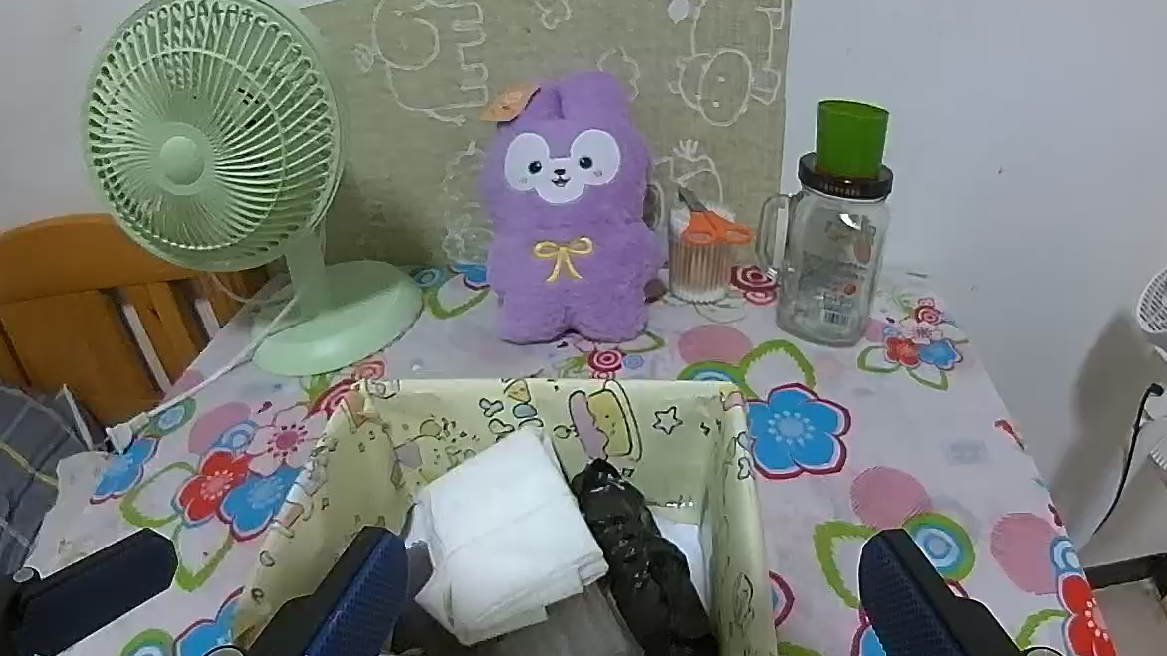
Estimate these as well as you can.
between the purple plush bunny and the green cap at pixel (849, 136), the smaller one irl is the green cap.
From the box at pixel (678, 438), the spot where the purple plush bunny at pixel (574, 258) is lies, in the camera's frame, 6.6 cm left, 11.6 cm up and 15.2 cm forward.
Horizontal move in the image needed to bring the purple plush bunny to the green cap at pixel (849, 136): right.
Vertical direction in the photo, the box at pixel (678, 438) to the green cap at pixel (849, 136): up.
